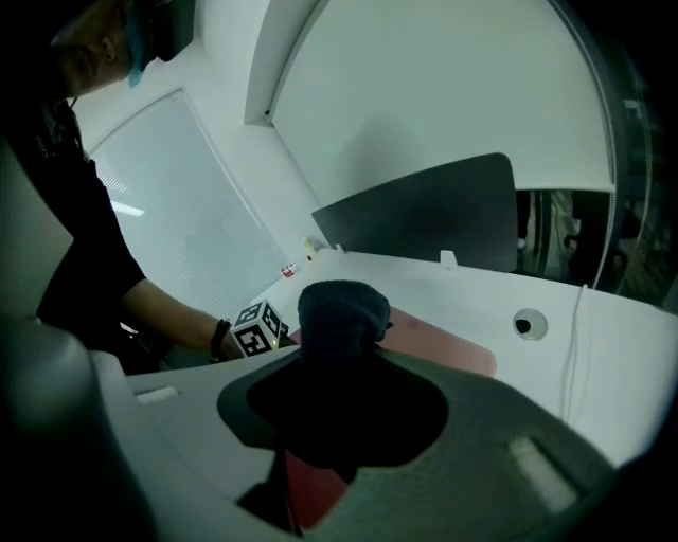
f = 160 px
- Estimate how far from the lens the dark panel at [424, 217] is. A rough figure will do.
- 34 cm.
- Point [391, 143] — depth? A rough figure will do.
- 44 cm.
- Can you tell me whether point [337, 228] or the cloth at [342, 311] is closer to the camera?
- The cloth at [342, 311].
